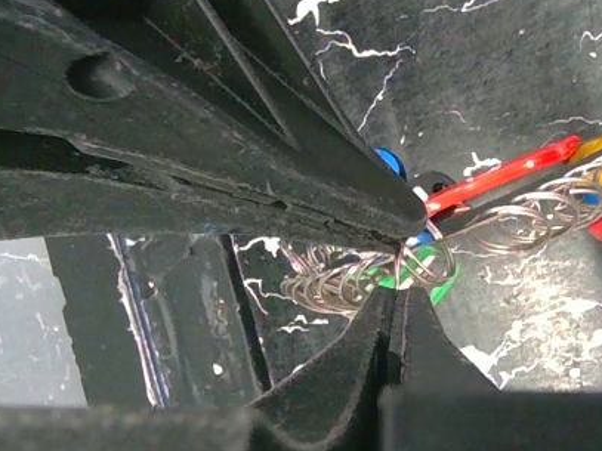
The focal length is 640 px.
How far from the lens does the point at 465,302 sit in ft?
0.855

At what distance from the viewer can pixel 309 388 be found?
0.086 metres

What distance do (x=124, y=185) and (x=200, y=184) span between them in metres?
0.014

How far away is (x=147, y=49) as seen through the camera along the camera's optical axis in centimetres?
13.7

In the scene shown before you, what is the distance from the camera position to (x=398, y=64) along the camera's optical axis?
269 millimetres

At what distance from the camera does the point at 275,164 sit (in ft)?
0.419

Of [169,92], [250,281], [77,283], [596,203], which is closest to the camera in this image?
[169,92]

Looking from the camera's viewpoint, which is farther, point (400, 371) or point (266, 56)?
point (266, 56)

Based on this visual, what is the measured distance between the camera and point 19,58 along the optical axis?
0.331 feet

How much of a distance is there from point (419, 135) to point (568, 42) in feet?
0.233

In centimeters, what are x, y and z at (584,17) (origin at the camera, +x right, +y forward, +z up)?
(10.6, 22.5, 7.9)

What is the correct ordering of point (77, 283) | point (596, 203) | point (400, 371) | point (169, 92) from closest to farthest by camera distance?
1. point (400, 371)
2. point (169, 92)
3. point (596, 203)
4. point (77, 283)

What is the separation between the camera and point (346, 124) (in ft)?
0.513

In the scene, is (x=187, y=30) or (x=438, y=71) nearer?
(x=187, y=30)

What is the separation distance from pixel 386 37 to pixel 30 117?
191 millimetres

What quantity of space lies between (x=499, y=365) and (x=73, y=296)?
247 mm

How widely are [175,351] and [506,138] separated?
0.681 feet

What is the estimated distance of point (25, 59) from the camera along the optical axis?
0.101 meters

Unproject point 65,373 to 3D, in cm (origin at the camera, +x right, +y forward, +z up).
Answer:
(-13.1, 40.0, -8.5)

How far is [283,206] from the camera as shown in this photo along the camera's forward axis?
13.7 centimetres

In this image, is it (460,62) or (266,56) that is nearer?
(266,56)

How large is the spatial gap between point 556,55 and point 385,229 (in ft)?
0.437

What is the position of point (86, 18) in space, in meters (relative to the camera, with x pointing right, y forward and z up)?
(-0.040, 0.132, 0.040)
